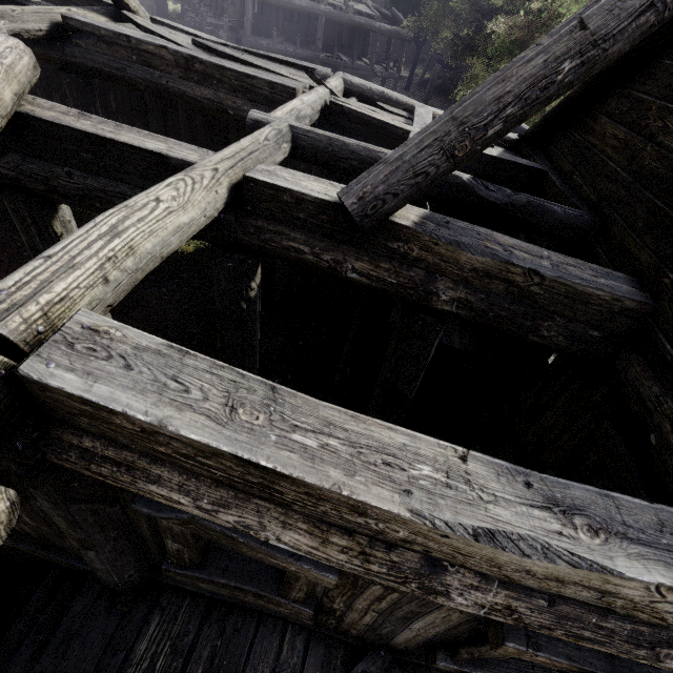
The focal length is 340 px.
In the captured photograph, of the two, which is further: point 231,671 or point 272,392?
point 231,671

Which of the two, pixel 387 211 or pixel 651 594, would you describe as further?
pixel 387 211

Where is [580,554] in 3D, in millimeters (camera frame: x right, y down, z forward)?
(1056, 942, 1453)

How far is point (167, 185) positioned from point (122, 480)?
2025 millimetres

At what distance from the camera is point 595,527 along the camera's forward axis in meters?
1.54

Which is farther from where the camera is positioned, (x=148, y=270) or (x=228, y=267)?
(x=228, y=267)

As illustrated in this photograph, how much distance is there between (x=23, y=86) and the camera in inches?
126

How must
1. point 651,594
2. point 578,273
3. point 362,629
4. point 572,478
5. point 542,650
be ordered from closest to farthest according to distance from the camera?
point 651,594 < point 542,650 < point 362,629 < point 578,273 < point 572,478

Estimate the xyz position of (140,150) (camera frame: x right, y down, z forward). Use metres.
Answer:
(-1.82, -1.72, 3.13)

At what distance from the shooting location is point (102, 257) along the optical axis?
1870 millimetres

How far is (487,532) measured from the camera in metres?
1.46

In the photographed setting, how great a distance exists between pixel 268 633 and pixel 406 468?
306 centimetres

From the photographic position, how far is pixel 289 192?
3.16 metres

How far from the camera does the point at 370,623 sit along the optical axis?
9.45 ft

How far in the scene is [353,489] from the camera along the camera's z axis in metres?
1.43

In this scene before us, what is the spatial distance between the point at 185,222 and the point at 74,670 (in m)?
3.87

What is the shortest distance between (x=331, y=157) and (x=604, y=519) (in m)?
4.49

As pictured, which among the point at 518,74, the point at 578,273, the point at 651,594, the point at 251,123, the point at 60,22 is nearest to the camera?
the point at 651,594

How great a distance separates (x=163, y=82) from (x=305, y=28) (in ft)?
75.7

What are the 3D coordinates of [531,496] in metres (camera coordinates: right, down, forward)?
(0.93, 0.76, 1.60)

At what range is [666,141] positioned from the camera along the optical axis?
372 centimetres

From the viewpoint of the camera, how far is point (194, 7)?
2212cm

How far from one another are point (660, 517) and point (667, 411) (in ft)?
5.51
